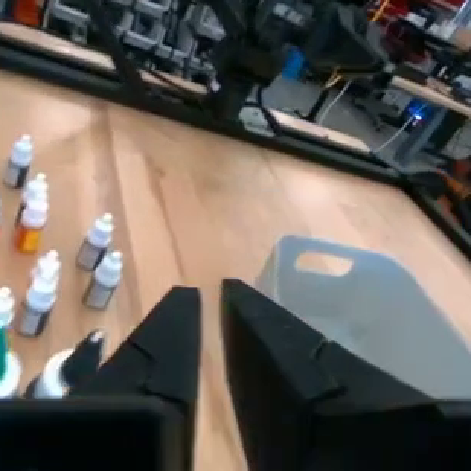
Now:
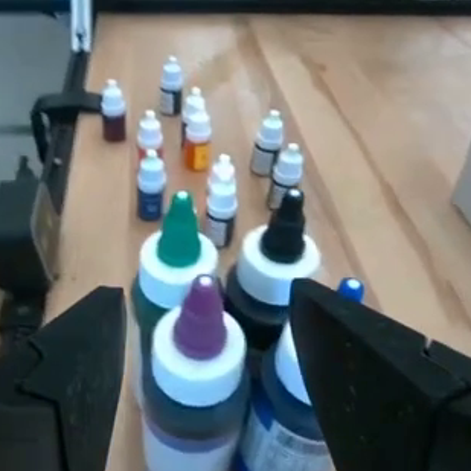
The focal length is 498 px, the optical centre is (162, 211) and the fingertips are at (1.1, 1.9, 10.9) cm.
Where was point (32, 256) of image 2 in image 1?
out of view
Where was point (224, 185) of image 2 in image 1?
[46, 282]
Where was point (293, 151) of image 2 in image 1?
[115, 259]
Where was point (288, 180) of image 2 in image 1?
[107, 282]
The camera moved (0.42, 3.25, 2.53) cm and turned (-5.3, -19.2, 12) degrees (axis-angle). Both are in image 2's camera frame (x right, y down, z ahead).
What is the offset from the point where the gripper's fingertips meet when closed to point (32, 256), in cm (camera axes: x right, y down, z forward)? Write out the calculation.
In image 1: out of view, so can't triangulate
Depth ≈ 25.2 cm
Right of the camera = (x − centre x) × depth ÷ focal length = (32 − 162) × 25.2 ÷ 498 = -6.6 cm
Down from the camera = (y − centre y) × depth ÷ focal length = (256 − 211) × 25.2 ÷ 498 = 2.3 cm
From the fingertips = (right, down, depth) − fingertips = (-6.6, 2.3, 25.2) − (1.1, 1.9, 10.9) = (-7.7, 0.4, 14.3) cm
If I closed now, would that point be between the fingertips? no
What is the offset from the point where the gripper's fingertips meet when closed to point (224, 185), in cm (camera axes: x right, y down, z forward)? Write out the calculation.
In image 1: (46, 282)
Lens distortion: small
Corrected for the turn = (46, 282) rotated by (5.3, 19.2, -12) degrees = (226, 239)
Shift in y = 239 − 185 = 54 px
Pixels from centre = 239 − 211 = 28 px
Depth = (focal length × move down − pixels from centre × move ahead) ÷ shift = (498 × 3.25 − 28 × 2.53) ÷ 54 = (1618.5 − 70.84) ÷ 54 = 1547.66 ÷ 54 = 28.7 cm
Right of the camera = (x − centre x) × depth ÷ focal length = (224 − 162) × 28.7 ÷ 498 = 3.6 cm
Down from the camera = (y − centre y) × depth ÷ focal length = (185 − 211) × 28.7 ÷ 498 = -1.5 cm
From the fingertips = (right, down, depth) − fingertips = (3.6, -1.5, 28.7) − (1.1, 1.9, 10.9) = (2.5, -3.4, 17.8) cm
If I closed now, would that point be between the fingertips? no
